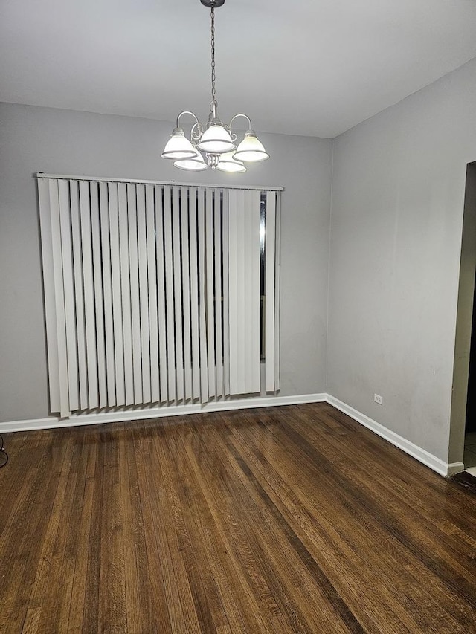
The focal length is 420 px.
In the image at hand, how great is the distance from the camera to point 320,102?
357 centimetres

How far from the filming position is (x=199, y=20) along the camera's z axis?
7.76 feet

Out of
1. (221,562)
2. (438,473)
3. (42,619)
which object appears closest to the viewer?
(42,619)

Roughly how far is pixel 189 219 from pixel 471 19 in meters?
2.65

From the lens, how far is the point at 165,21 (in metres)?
2.38

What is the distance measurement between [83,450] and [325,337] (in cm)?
275

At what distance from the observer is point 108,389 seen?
162 inches

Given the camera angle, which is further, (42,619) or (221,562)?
(221,562)

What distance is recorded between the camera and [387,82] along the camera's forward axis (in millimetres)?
3178

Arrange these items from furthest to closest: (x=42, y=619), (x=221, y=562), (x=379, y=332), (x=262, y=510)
(x=379, y=332)
(x=262, y=510)
(x=221, y=562)
(x=42, y=619)

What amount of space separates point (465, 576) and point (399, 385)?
168cm

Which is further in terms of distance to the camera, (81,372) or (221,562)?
(81,372)

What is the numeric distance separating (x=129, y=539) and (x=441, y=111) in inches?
138

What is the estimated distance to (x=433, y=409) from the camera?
10.6 feet

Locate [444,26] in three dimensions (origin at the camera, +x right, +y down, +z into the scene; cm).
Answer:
(117, -165, 241)

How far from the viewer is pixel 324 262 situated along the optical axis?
4.71 metres

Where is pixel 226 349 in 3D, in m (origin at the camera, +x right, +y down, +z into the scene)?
(-0.12, 0.34, 4.46)

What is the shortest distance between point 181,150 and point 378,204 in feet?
7.58

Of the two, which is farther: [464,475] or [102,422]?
[102,422]

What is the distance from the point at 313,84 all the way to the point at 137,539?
3330mm

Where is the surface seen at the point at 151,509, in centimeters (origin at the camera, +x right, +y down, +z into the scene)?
(-55, 121, 267)

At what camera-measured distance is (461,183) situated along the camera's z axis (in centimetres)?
293

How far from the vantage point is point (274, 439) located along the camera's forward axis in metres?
3.79
